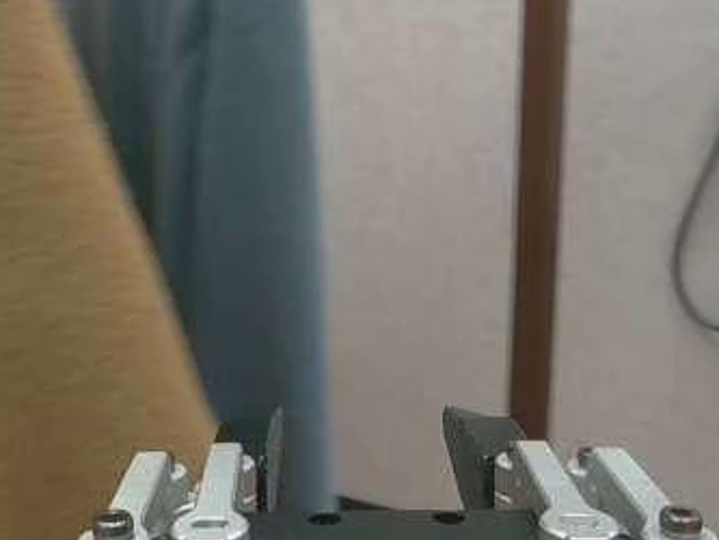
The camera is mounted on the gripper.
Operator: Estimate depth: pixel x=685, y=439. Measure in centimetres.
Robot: About 172.4 cm.
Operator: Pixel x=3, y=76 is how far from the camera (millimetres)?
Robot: Close to 339 mm.
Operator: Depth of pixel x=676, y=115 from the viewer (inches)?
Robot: Roughly 63.1 in from the viewpoint.
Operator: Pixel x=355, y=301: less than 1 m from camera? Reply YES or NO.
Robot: NO
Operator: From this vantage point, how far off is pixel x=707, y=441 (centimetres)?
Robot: The depth is 170.7 cm.
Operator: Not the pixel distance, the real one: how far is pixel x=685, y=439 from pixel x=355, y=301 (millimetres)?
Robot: approx 752 mm
